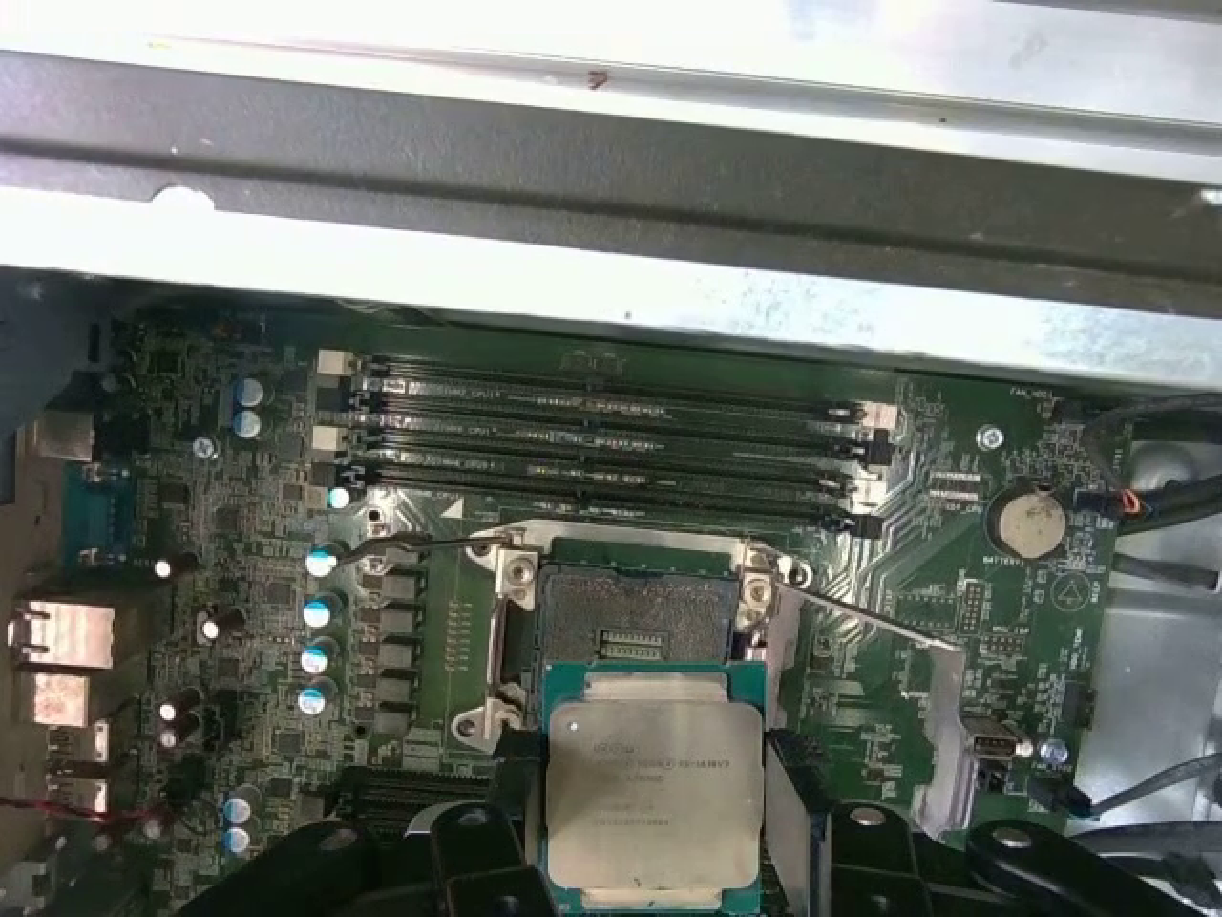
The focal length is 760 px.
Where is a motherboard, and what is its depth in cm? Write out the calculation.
Pixel: (396, 514)
Edges: (169, 609), (1114, 524)
Span in the image = √((1114 - 169)² + (609 - 524)²) = 949 px
True span ≈ 28.7 cm
Distance = focal length × true span / span in the image = 760 × 28.7 / 949 = 23.0 cm
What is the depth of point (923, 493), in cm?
22.5
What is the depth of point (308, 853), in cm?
9.9
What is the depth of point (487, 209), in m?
0.069
